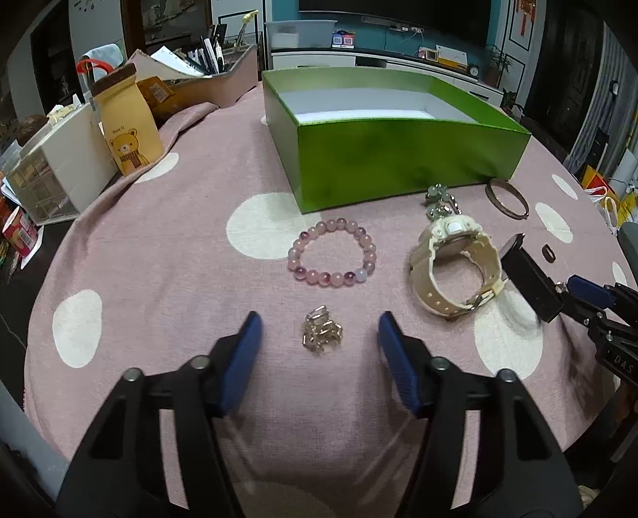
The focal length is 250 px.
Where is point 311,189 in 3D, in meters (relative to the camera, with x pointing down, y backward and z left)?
(-0.044, -0.168, 0.005)

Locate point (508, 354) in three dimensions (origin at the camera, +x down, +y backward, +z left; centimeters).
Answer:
(6.7, -11.5, -12.5)

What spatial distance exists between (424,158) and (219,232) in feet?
0.56

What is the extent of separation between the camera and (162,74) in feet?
0.77

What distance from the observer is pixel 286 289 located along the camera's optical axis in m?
0.15

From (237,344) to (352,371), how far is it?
63 millimetres

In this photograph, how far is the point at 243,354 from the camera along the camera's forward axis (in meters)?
0.09

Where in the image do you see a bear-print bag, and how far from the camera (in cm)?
(128, 124), 18.8 cm

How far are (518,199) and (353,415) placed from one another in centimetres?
28.7

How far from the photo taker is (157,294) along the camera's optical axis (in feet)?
0.46

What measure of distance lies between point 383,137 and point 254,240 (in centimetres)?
11.4

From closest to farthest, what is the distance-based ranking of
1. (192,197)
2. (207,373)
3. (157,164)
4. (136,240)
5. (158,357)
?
(207,373) < (158,357) < (136,240) < (192,197) < (157,164)

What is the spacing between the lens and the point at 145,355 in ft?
0.37

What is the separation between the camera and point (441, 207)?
0.618 feet

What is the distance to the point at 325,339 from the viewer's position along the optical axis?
12.7 cm

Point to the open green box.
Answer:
(391, 159)

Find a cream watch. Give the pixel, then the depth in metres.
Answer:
(455, 265), 0.158 metres

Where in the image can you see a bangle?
[507, 198]

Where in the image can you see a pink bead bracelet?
(332, 252)

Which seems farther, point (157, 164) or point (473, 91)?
point (473, 91)

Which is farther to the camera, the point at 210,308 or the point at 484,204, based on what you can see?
the point at 484,204

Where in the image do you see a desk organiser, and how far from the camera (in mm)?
(215, 84), 310 mm

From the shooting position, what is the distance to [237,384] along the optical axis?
7.7 centimetres
